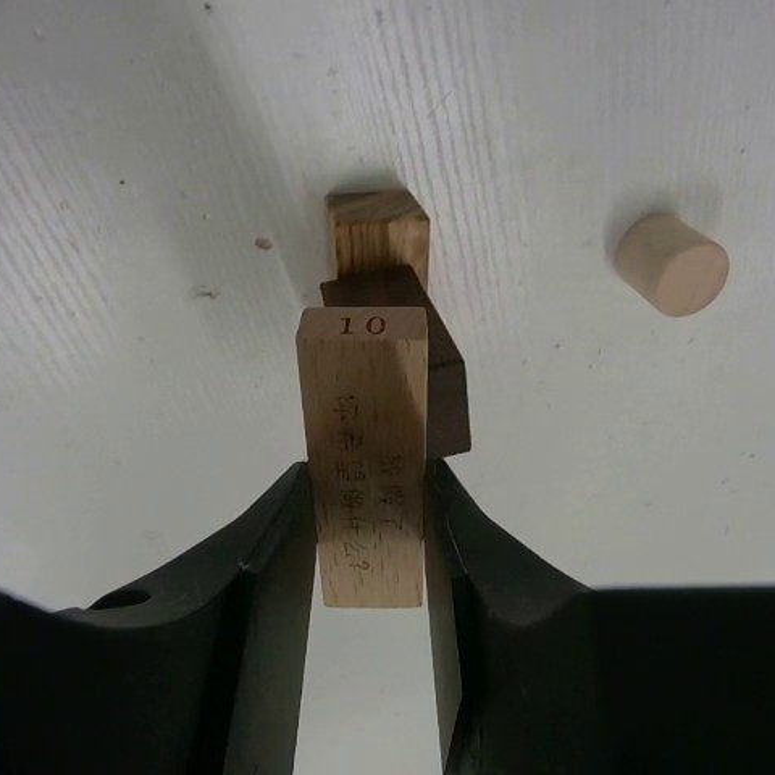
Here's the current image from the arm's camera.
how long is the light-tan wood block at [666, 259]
Approx. 0.040 metres.
